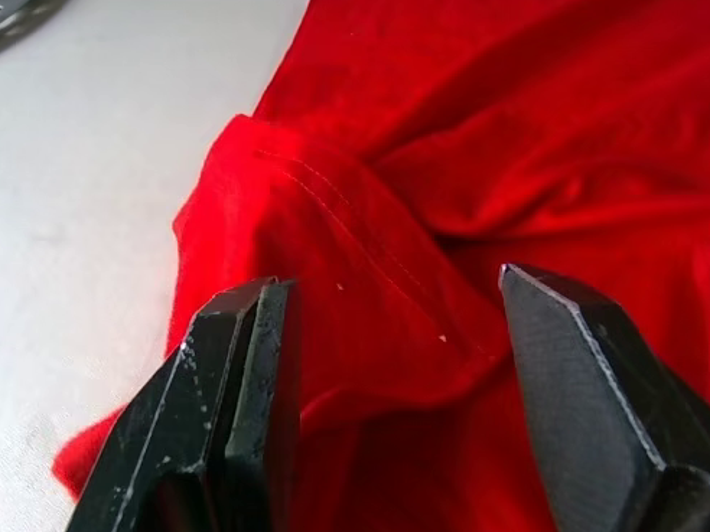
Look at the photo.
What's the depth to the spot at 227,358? 6.8cm from the camera.
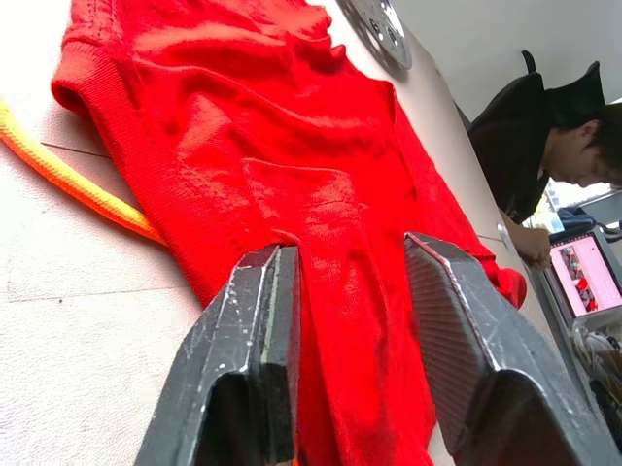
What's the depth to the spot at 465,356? 6.2cm from the camera.
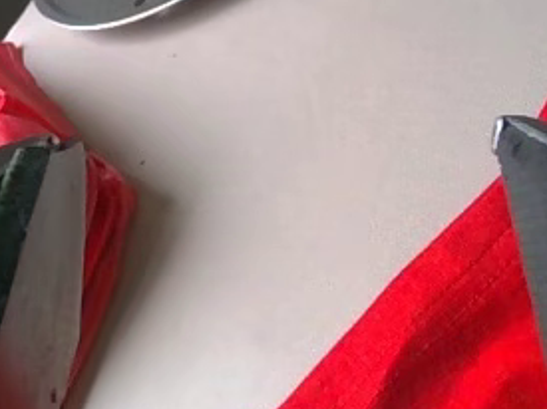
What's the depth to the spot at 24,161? 8.1cm from the camera.
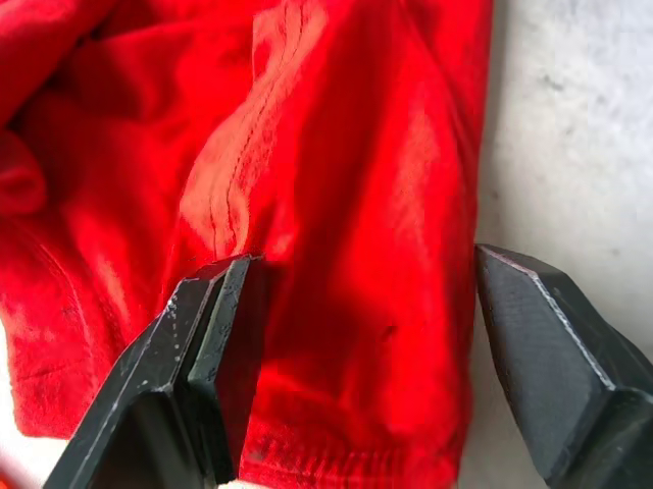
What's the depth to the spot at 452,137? 10.3cm from the camera.
